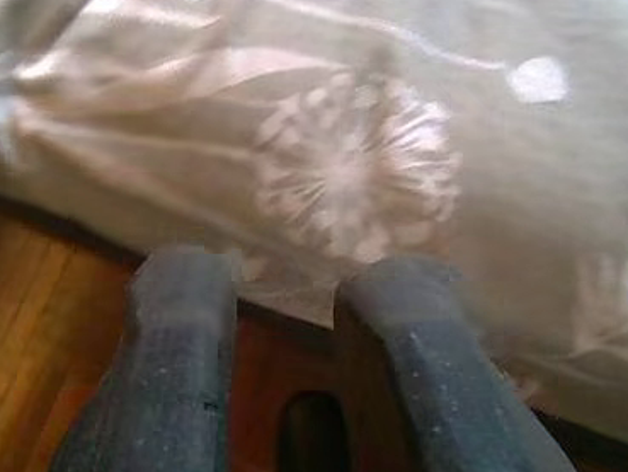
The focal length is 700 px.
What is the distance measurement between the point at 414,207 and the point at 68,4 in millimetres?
166

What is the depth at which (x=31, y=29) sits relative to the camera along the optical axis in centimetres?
27.8

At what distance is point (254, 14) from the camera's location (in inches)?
11.11

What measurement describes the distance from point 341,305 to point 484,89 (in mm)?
208

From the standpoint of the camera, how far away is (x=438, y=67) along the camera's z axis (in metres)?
0.283

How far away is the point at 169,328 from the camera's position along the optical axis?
0.073m

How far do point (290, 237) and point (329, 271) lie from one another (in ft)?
0.074

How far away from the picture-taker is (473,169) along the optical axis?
0.917 ft

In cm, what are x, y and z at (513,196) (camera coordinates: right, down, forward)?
(7.6, -1.5, 27.9)

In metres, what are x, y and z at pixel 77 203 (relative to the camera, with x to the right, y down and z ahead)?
(-0.108, -0.014, 0.302)

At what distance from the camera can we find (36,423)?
681 millimetres

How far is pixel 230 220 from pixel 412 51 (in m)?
0.101

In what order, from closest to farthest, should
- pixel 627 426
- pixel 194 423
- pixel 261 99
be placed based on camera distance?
pixel 194 423, pixel 261 99, pixel 627 426

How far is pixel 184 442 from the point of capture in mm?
59

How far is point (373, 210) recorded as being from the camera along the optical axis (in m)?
0.283

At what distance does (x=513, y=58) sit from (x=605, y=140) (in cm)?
4.8

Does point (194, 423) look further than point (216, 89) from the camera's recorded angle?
No

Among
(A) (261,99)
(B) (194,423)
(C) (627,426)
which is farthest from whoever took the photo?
(C) (627,426)

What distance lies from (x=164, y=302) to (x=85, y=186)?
0.233 meters

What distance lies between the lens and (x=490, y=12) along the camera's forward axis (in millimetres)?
288

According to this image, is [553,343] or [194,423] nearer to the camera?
[194,423]

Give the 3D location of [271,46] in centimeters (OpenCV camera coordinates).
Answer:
(-1.8, -7.7, 28.1)

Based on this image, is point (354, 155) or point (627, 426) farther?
point (627, 426)
